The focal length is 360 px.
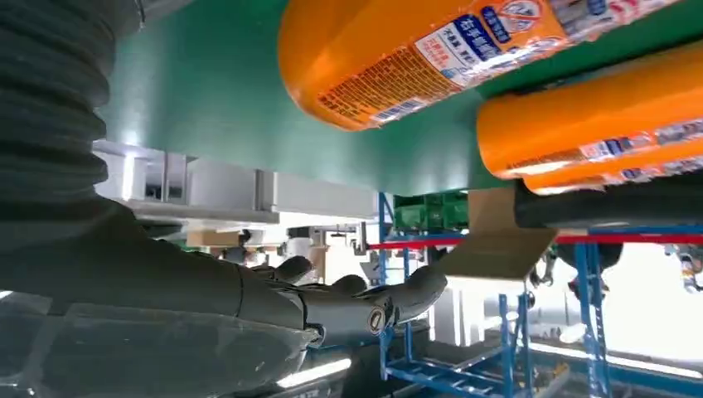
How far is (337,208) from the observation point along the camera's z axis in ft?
5.250

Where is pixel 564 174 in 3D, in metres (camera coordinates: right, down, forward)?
(0.240, -0.030, 0.399)

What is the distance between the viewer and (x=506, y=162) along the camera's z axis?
329mm

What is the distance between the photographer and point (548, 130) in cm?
29.1

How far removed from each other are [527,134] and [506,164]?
36 millimetres

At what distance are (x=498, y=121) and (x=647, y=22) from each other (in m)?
0.116

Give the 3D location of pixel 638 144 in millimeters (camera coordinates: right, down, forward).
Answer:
(220, -43, 272)

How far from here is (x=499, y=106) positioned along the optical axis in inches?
12.81

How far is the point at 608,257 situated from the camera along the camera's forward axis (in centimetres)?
227.5

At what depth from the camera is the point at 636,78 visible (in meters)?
0.253

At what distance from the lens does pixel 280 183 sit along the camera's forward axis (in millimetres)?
1402

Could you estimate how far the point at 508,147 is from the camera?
1.042ft

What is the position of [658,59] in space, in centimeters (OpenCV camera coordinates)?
(21.7, -10.0, 25.0)

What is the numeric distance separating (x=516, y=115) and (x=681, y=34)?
0.113 metres

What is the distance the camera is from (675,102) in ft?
0.780

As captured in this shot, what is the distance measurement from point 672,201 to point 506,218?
1.143 ft

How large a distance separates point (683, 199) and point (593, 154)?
306 mm
